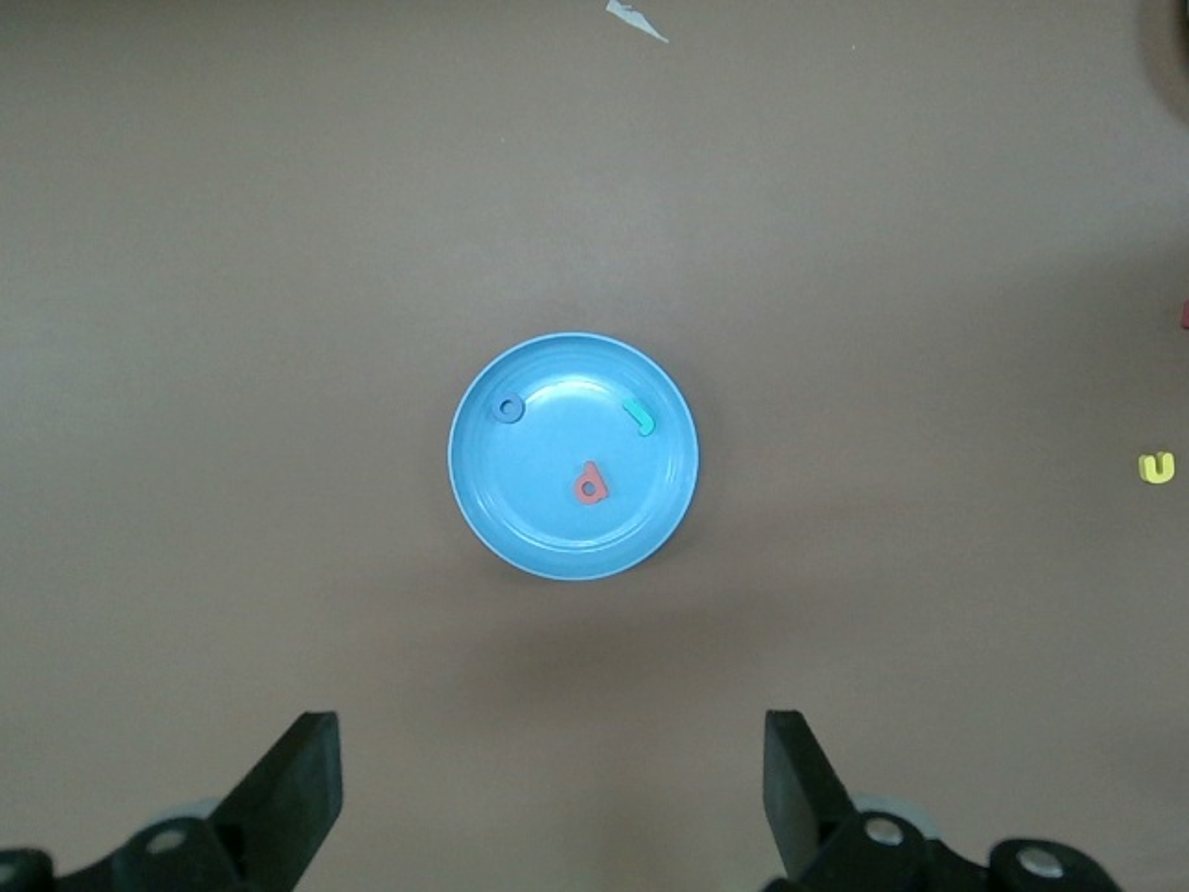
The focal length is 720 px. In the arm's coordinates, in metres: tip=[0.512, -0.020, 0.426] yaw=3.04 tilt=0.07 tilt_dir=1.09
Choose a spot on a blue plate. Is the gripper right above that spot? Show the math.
Blue plate: at (571, 435)
Where the gripper would land: (601, 451)
Error right in the image ≈ -0.025 m
Error up in the image ≈ 0.014 m
Image right, in the arm's axes = (cos(yaw), sin(yaw)) = (cos(3.04), sin(3.04)) = (-0.995, 0.101)
Image up, in the arm's axes = (-sin(yaw), cos(yaw)) = (-0.101, -0.995)
Move = error right × image right + error up × image up = -0.025 × (-0.995, 0.101) + 0.014 × (-0.101, -0.995) = (0.023, -0.016) m
Goal = tip + move = (0.512, -0.020) + (0.023, -0.016) = (0.535, -0.036) m
Distance to move = √(0.023² + (-0.016)²) = 0.028 m
Lined up (within 0.02 m)? 0.028 ≥ 0.02, so no
